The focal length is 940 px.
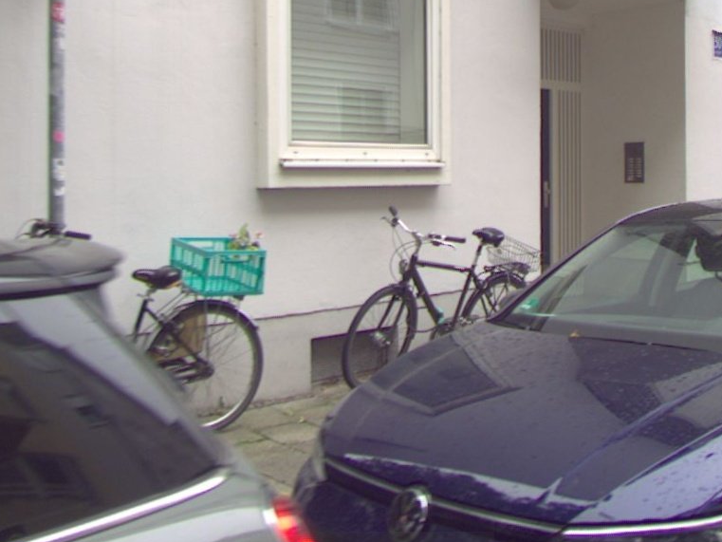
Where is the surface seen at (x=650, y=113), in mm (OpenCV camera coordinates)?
(2942, -1526, 9295)

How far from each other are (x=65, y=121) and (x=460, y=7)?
3.16 metres

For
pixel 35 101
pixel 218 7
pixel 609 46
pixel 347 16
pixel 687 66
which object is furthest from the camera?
pixel 609 46

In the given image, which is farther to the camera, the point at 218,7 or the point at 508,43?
the point at 508,43

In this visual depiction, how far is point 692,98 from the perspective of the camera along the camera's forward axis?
8.99m

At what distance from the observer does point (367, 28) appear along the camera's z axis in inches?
265

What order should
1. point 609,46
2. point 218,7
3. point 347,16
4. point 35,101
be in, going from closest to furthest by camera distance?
1. point 35,101
2. point 218,7
3. point 347,16
4. point 609,46

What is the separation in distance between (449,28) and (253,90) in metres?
1.65

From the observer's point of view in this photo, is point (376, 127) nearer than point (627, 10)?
Yes

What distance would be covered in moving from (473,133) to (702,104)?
3.33m

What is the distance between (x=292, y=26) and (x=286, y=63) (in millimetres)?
477

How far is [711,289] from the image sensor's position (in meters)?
4.52

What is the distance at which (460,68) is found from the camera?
6936 millimetres

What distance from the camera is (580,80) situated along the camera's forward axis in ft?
32.2

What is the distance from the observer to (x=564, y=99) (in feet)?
31.8

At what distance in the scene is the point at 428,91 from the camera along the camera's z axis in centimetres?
662

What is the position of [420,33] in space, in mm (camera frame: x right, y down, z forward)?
(441, -1674, 6785)

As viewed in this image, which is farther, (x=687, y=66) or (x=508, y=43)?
(x=687, y=66)

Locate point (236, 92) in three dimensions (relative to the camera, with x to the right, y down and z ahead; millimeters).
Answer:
(-756, -1058, 5768)

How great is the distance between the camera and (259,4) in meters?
5.77

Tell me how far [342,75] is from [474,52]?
112cm

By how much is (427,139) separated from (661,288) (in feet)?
8.21

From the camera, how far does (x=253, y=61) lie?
582 cm
